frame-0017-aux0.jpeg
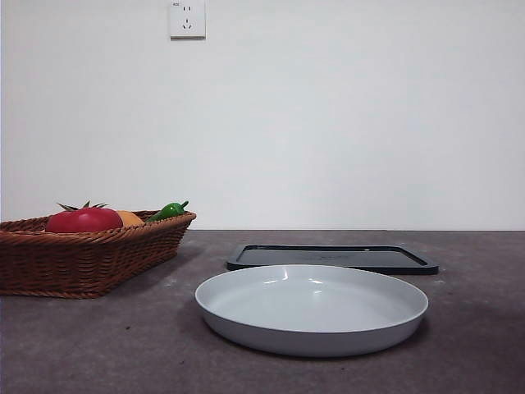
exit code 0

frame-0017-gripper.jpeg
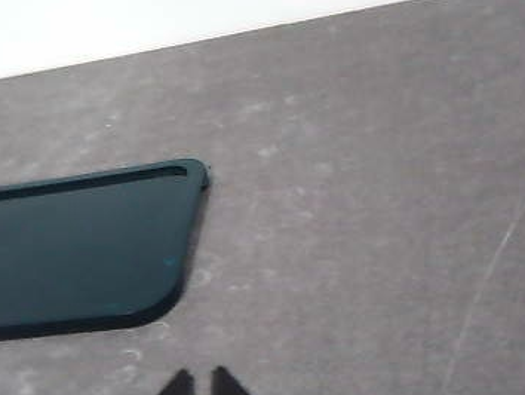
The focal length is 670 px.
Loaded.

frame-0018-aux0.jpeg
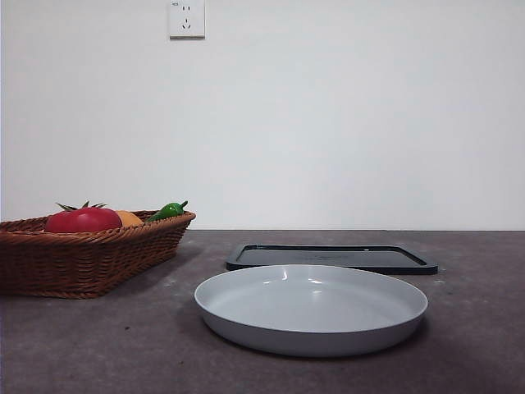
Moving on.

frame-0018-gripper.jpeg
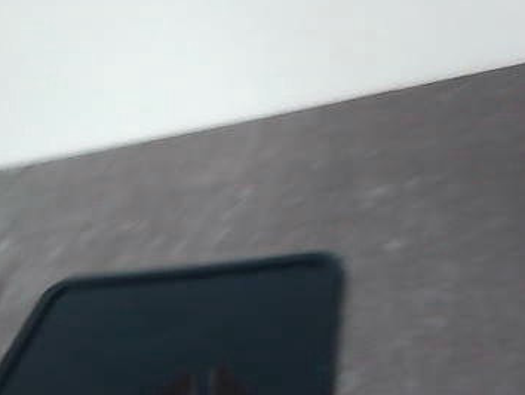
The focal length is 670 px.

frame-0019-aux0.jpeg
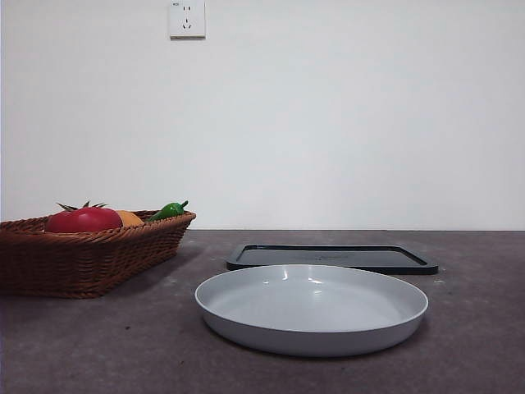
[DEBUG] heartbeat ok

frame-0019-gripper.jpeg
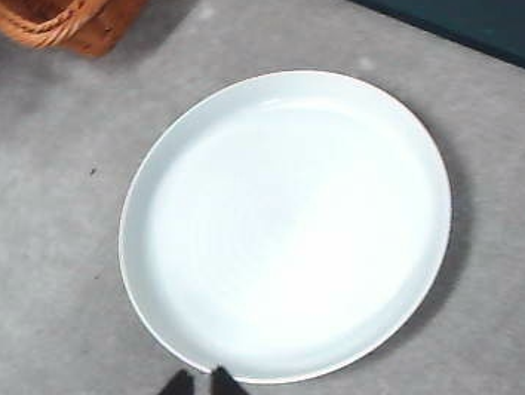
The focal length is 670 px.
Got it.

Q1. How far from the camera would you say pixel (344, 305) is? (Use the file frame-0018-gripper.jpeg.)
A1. 48 centimeters.

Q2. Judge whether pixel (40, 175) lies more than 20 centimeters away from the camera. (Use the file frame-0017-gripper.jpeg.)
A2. Yes.

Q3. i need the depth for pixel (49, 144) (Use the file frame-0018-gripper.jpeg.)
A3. 84 centimeters.

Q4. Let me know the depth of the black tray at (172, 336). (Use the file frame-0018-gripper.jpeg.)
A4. 49 centimeters.

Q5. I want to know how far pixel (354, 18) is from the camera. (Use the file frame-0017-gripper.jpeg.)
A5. 66 centimeters.

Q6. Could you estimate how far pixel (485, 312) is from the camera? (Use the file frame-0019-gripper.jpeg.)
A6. 34 centimeters.

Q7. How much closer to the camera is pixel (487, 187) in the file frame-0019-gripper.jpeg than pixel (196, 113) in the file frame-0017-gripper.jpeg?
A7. 18 centimeters.

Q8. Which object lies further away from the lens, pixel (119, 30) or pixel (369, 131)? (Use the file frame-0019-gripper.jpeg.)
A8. Pixel (119, 30).

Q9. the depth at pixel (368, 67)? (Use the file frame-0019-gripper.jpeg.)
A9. 41 centimeters.

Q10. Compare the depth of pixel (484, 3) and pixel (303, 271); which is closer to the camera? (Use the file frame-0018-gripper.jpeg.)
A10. Pixel (303, 271).

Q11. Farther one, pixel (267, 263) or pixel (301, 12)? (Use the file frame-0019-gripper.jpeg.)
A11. Pixel (301, 12).

